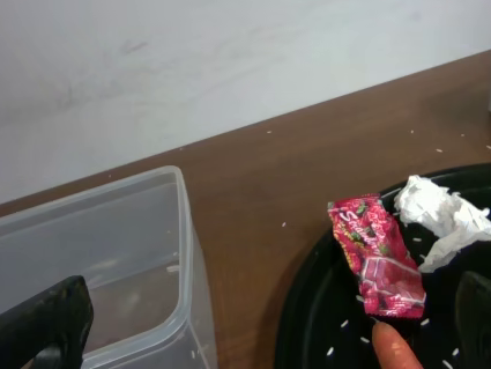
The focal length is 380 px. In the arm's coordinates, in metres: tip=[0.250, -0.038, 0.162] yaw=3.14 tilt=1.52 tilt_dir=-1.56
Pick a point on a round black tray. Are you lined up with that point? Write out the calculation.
Round black tray: at (310, 292)
Where the gripper would land if lowered vertically: below the image
Offset right in the image: about -0.008 m
Offset up in the image: about 0.141 m
Image right, in the arm's axes = (cos(yaw), sin(yaw)) = (cos(3.14), sin(3.14)) = (-1.000, 0.002)
Image up, in the arm's axes = (-sin(yaw), cos(yaw)) = (-0.002, -1.000)
Move = offset right * image right + offset up * image up = -0.008 * (-1.000, 0.002) + 0.141 * (-0.002, -1.000) = (0.008, -0.141) m
Goal = tip + move = (0.250, -0.038) + (0.008, -0.141) = (0.258, -0.179) m
Distance to move = sqrt(0.008^2 + (-0.141)^2) = 0.141 m
Lined up (within 0.02 m)? 0.141 >= 0.02, so no
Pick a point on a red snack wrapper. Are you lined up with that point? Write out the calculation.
Red snack wrapper: at (378, 256)
Where the gripper would land if lowered vertically: below the image
Offset right in the image: about 0.052 m
Offset up in the image: about 0.166 m
Image right, in the arm's axes = (cos(yaw), sin(yaw)) = (cos(3.14), sin(3.14)) = (-1.000, 0.002)
Image up, in the arm's axes = (-sin(yaw), cos(yaw)) = (-0.002, -1.000)
Move = offset right * image right + offset up * image up = 0.052 * (-1.000, 0.002) + 0.166 * (-0.002, -1.000) = (-0.052, -0.166) m
Goal = tip + move = (0.250, -0.038) + (-0.052, -0.166) = (0.198, -0.204) m
Distance to move = sqrt((-0.052)^2 + (-0.166)^2) = 0.174 m
Lined up (within 0.02 m)? 0.174 >= 0.02, so no
